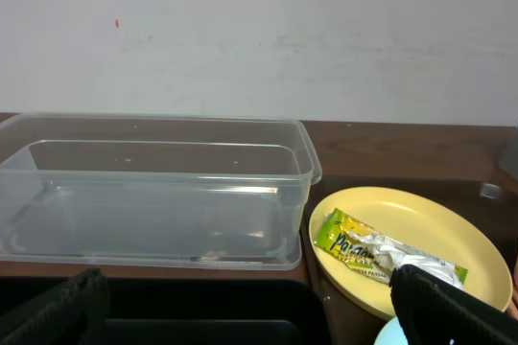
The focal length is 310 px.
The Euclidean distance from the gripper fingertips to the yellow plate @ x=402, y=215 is 12.9 inches.
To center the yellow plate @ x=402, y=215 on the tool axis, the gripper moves 7.2 inches right and 5.3 inches down.
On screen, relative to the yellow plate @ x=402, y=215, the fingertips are lower.
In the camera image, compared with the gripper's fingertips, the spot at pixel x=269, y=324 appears lower.
